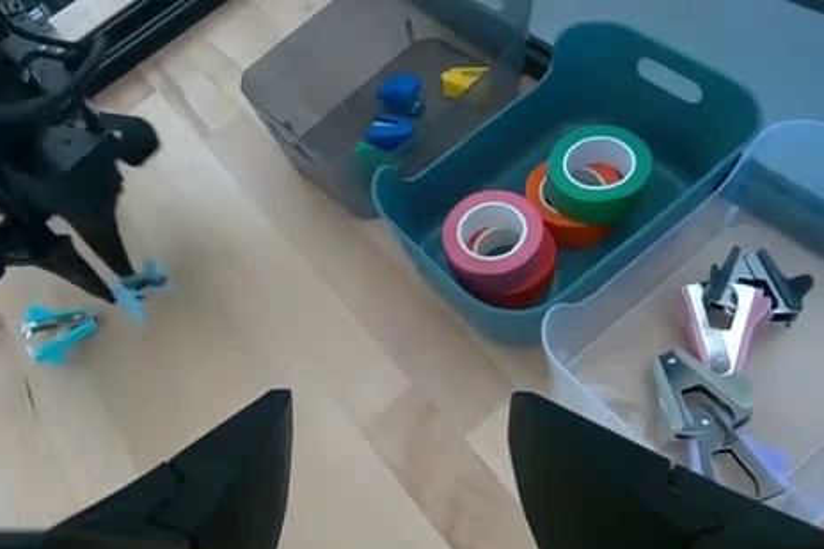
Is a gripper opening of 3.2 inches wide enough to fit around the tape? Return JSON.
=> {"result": true}
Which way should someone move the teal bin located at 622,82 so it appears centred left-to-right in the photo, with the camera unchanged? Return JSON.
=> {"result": "left"}
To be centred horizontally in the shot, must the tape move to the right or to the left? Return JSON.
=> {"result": "left"}
